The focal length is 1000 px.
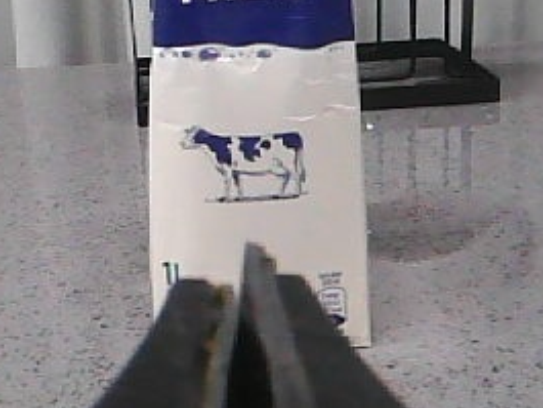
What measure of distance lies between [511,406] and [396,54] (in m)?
0.445

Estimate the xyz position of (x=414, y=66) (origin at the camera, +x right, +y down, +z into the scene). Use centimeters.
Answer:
(10.1, -9.6, 70.3)

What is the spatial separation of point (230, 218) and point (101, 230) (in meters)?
0.152

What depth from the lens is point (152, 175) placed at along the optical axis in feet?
1.073

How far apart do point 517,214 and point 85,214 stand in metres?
0.202

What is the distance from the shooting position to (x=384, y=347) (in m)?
0.356

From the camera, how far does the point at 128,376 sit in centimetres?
8.8

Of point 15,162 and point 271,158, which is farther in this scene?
point 15,162

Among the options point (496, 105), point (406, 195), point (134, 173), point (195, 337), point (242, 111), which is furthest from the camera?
point (496, 105)

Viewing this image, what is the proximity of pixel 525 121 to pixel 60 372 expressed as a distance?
1.152 feet

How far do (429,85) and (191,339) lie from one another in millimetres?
552

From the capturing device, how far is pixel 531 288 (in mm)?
393

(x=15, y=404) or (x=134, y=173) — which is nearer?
(x=15, y=404)

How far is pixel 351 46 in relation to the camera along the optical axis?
313 millimetres

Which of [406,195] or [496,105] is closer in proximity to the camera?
[406,195]

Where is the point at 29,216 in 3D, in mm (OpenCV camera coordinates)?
(-117, 6, 483)

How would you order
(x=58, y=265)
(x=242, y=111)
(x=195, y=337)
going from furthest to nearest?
(x=58, y=265)
(x=242, y=111)
(x=195, y=337)

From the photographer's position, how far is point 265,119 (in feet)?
1.030

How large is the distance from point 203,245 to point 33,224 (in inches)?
6.57

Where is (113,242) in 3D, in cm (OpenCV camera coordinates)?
(-7.0, 1.7, 44.8)

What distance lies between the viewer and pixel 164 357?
0.302ft

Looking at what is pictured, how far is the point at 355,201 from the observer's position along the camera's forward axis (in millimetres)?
333

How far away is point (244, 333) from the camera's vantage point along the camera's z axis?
4.27 inches
